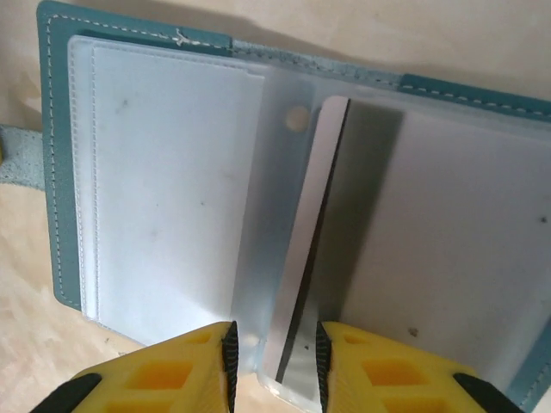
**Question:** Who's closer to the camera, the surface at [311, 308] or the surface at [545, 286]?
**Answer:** the surface at [545, 286]

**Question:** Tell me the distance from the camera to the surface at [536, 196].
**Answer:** 6.7 centimetres

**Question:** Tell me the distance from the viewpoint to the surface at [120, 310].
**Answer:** 12.4 centimetres

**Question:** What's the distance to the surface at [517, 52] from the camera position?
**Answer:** 7.4 centimetres

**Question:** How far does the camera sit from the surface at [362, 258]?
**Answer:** 8.2 centimetres

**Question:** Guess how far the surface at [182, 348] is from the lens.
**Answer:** 7.4 centimetres

